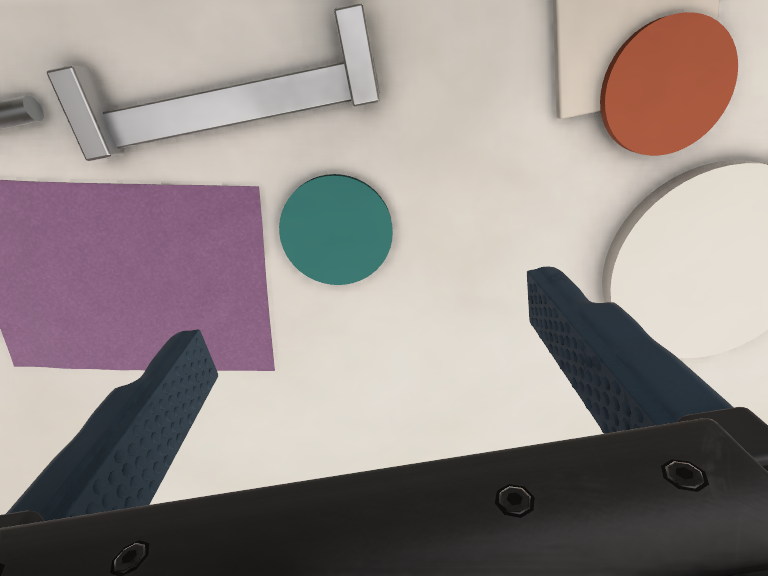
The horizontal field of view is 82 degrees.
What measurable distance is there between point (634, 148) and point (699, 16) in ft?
0.263

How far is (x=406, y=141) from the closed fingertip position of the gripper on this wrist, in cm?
19.6

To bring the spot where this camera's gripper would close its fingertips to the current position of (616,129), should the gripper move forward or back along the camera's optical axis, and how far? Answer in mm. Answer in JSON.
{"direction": "forward", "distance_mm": 143}

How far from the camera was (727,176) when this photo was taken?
1.017 feet

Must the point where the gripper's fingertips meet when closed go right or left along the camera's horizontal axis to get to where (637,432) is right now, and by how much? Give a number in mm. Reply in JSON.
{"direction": "right", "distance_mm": 41}

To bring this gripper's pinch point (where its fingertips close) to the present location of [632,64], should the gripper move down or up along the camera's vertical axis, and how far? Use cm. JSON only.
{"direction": "up", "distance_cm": 15.4}

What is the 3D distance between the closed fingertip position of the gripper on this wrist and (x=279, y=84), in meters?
0.205

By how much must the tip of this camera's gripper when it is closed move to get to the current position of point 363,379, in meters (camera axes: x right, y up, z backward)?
(-0.012, -0.068, -0.239)

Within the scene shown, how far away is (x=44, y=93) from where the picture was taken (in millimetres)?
292

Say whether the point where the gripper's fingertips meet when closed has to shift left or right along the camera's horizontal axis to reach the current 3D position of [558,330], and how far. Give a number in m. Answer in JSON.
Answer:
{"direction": "right", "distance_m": 0.055}

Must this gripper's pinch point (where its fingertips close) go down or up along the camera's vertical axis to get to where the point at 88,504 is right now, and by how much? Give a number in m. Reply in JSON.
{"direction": "down", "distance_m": 0.032}

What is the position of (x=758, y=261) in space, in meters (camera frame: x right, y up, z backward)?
(0.286, 0.020, -0.337)

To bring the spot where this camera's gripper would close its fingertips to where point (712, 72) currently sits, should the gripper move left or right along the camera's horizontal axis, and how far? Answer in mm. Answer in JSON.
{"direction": "right", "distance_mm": 216}

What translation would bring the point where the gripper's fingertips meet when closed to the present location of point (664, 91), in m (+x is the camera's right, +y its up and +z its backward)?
(0.188, 0.140, -0.134)

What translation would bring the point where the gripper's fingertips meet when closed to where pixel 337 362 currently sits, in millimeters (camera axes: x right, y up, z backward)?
(-34, -52, -231)

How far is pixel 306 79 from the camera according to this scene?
11.16 inches

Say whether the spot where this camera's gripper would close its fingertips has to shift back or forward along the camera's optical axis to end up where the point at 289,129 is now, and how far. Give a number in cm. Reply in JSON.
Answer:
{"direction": "forward", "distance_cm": 15.2}

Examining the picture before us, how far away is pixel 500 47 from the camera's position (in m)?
0.286

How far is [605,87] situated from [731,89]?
82mm

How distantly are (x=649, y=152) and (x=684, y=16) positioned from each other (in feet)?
0.261
